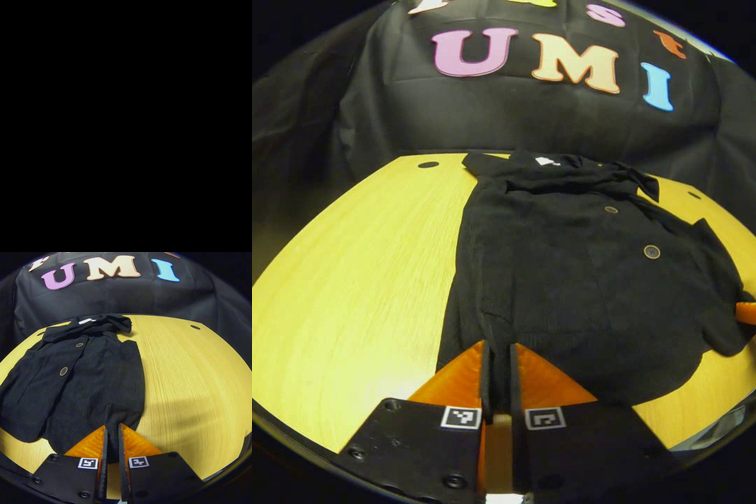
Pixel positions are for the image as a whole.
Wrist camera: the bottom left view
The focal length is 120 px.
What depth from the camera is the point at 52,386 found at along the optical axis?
183 millimetres

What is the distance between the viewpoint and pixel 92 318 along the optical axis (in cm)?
50.3

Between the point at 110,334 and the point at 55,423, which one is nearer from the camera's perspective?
the point at 55,423

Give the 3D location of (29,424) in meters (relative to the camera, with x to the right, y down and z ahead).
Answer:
(-0.157, 0.085, 0.125)

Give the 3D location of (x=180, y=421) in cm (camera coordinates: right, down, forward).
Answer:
(8.2, 6.8, 14.3)

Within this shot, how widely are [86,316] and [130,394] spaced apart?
2.733 ft

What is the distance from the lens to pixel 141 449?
0.083 metres

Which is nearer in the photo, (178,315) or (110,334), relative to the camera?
(110,334)

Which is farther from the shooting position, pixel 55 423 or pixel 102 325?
pixel 102 325

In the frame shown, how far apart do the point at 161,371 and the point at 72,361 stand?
0.188m

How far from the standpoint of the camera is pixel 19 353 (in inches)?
12.36

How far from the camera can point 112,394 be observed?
0.574ft

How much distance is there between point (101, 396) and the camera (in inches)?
6.82

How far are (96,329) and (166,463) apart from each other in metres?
0.365

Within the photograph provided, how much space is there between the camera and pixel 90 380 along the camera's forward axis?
200mm

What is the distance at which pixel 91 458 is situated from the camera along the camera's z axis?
67mm

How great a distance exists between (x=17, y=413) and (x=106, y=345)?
27.0 centimetres
